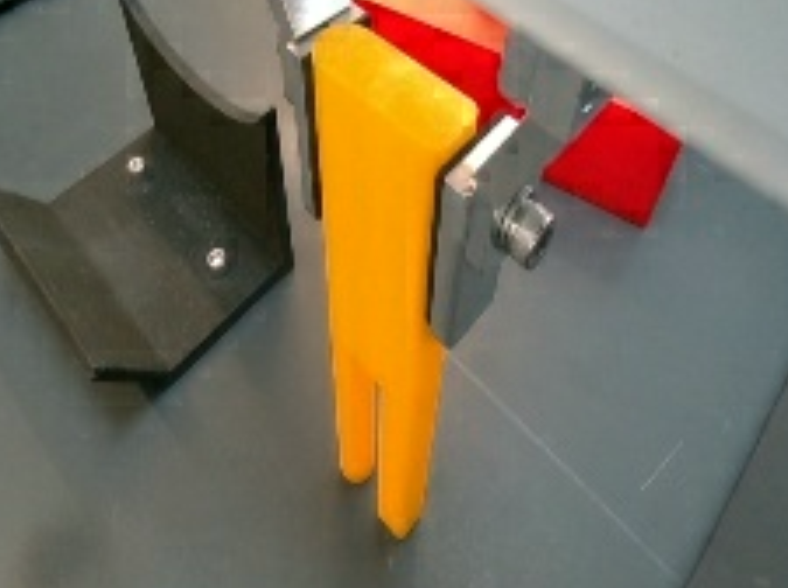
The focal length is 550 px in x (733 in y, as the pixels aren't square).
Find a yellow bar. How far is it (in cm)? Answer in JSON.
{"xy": [386, 127], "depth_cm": 11.6}
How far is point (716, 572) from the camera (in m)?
0.207
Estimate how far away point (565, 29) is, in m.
0.073
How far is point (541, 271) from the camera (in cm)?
28.9
